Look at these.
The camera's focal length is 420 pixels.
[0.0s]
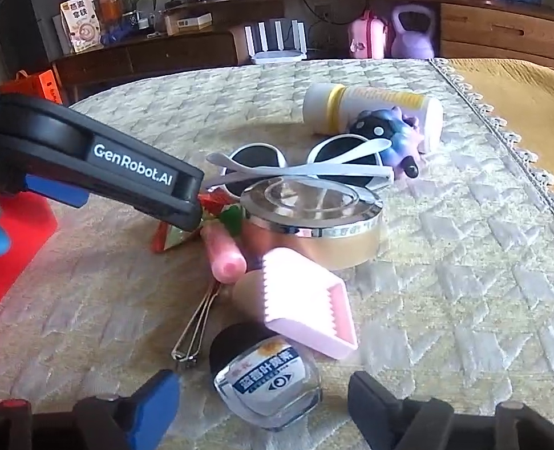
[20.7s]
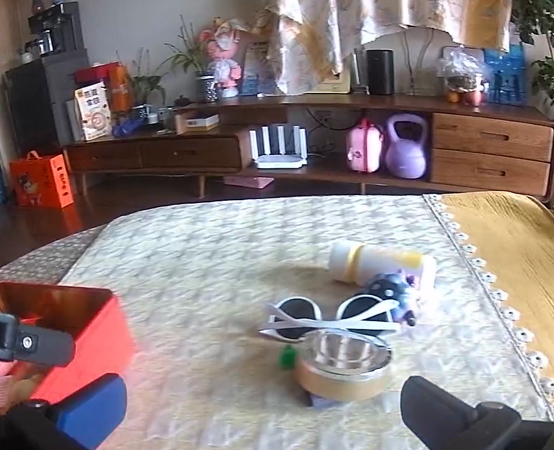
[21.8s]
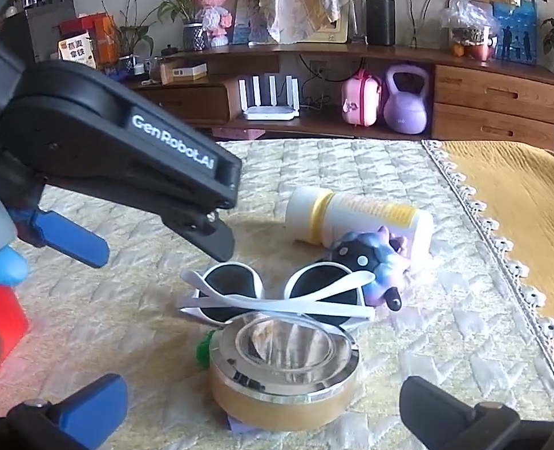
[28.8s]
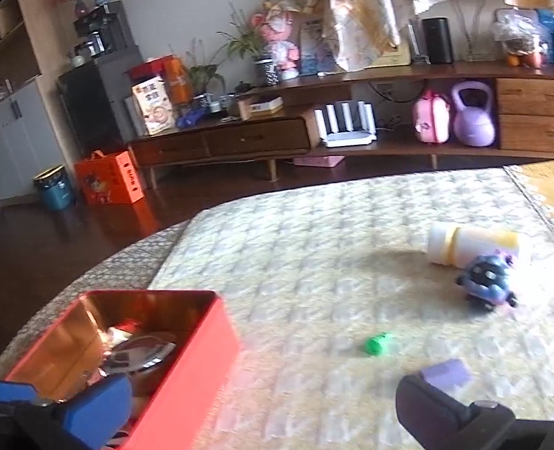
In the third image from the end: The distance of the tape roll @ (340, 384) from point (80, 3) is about 2.75 m.
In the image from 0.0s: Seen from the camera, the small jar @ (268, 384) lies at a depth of 0.15 m.
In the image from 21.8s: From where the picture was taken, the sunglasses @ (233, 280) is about 0.26 m away.
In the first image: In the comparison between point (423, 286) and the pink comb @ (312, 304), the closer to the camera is the pink comb @ (312, 304).
